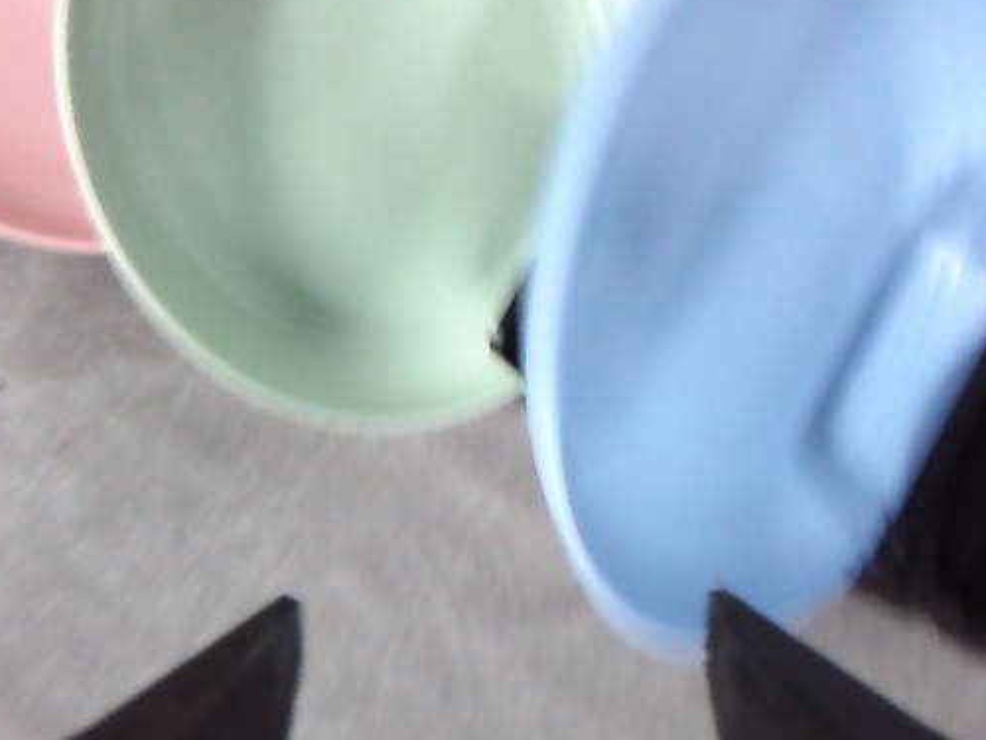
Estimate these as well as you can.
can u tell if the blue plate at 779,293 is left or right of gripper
The blue plate at 779,293? right.
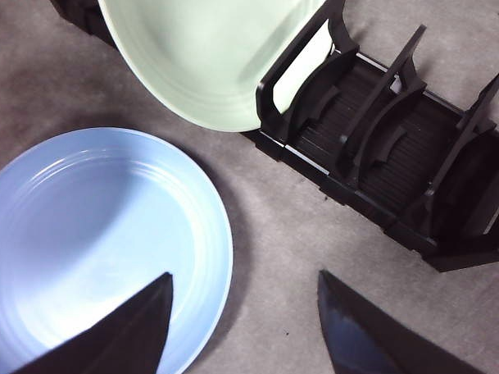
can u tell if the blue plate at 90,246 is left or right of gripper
The blue plate at 90,246? left.
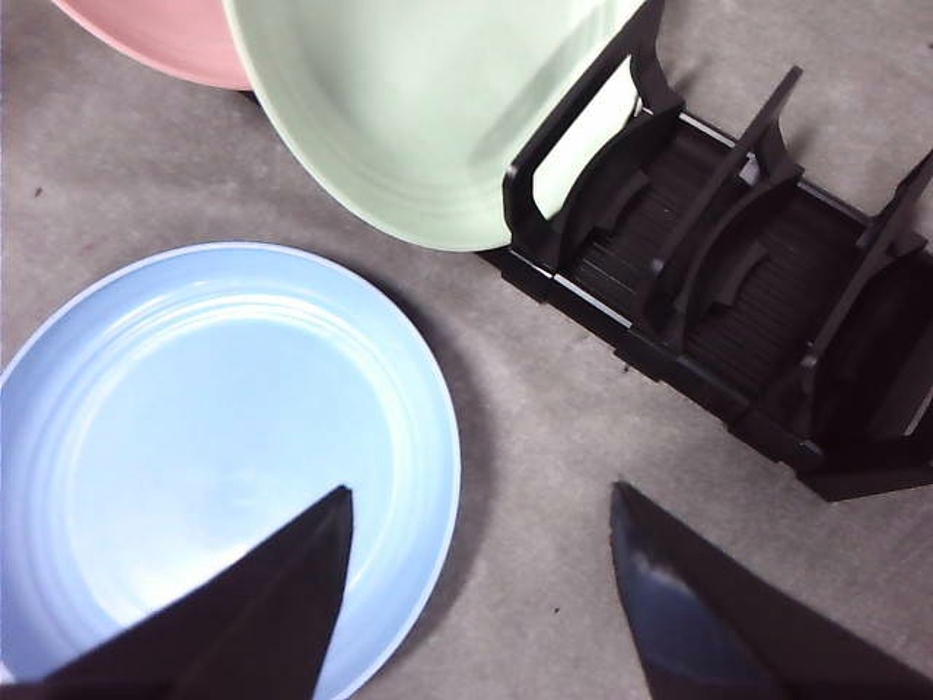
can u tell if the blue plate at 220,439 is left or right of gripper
The blue plate at 220,439? left.
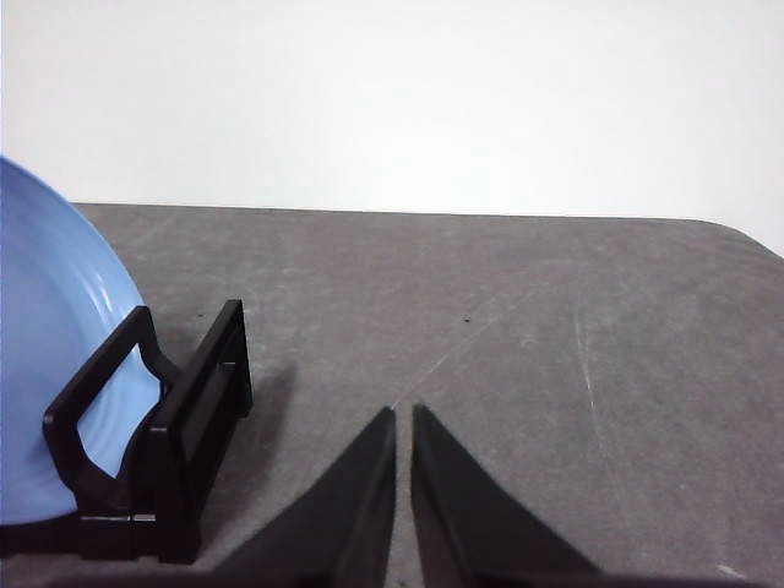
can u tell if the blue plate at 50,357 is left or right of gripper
The blue plate at 50,357? left.
